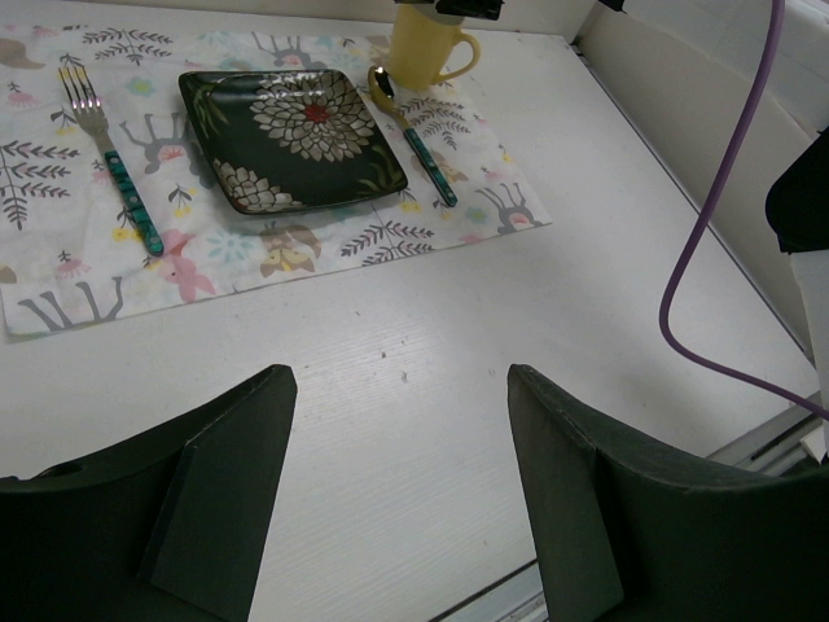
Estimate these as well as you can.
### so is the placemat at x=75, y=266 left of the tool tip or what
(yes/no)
yes

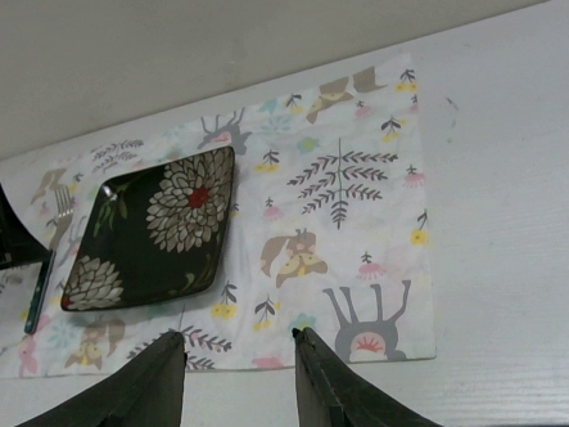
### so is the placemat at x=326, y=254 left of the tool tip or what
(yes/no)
no

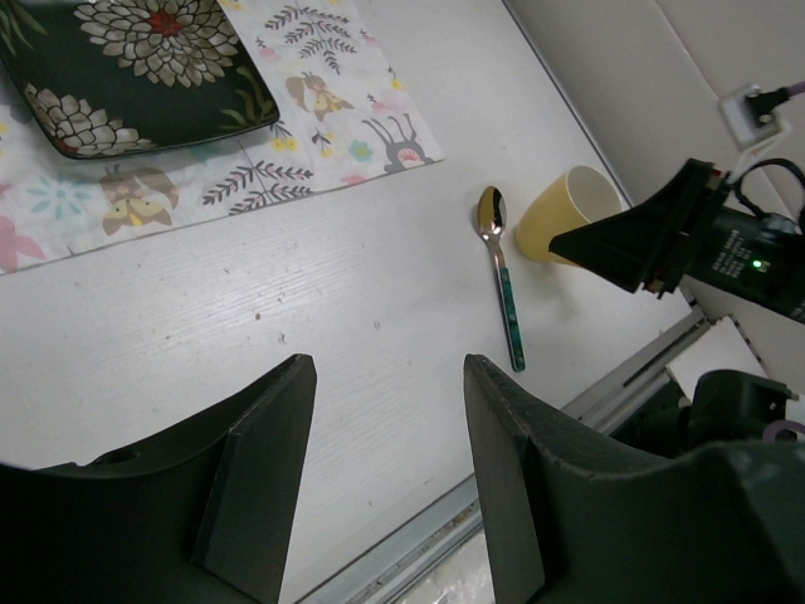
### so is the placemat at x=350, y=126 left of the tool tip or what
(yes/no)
yes

